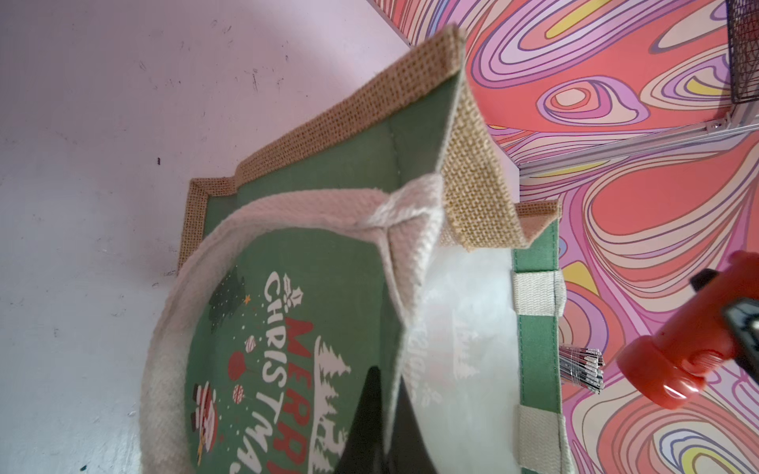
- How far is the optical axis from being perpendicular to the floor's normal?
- 44 degrees
